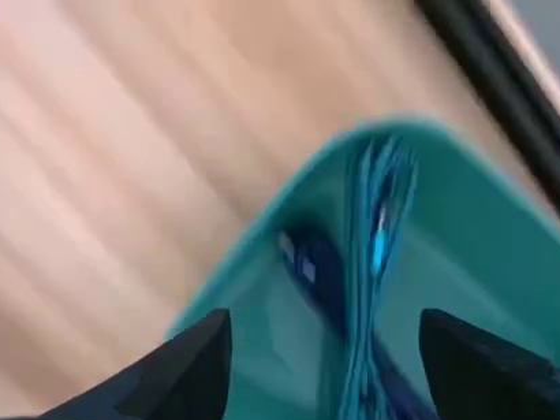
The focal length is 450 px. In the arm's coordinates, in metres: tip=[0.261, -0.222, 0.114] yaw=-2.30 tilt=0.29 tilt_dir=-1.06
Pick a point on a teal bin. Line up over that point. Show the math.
Teal bin: at (489, 264)
Spot straight below the gripper: (291, 268)
Gap right in the picture ~ 0.096 m
Gap up in the picture ~ 0.002 m
Picture right, in the arm's axes = (cos(yaw), sin(yaw)) = (cos(-2.30), sin(-2.30)) = (-0.666, -0.746)
Picture up, in the arm's axes = (-sin(yaw), cos(yaw)) = (0.746, -0.666)
Move = gap right * picture right + gap up * picture up = 0.096 * (-0.666, -0.746) + 0.002 * (0.746, -0.666) = (-0.062, -0.073) m
Target = tip + move = (0.261, -0.222) + (-0.062, -0.073) = (0.199, -0.295) m
Distance to move = sqrt((-0.062)**2 + (-0.073)**2) = 0.096 m
Lined up before moving (within 0.02 m)? 0.096 >= 0.02, so no
